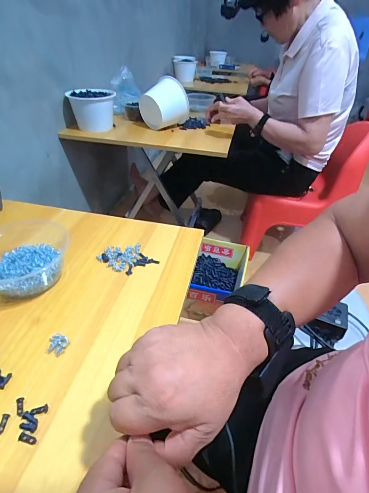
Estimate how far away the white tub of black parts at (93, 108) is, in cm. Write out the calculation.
Edges: (64, 95), (116, 95)
Physical size: about 18.5 cm
Size in the image = 116 - 64 = 52 px
Focal length: about 280 px
Depth = focal length * physical size / size in the image = 280 * 18.5 / 52 = 99.6 cm
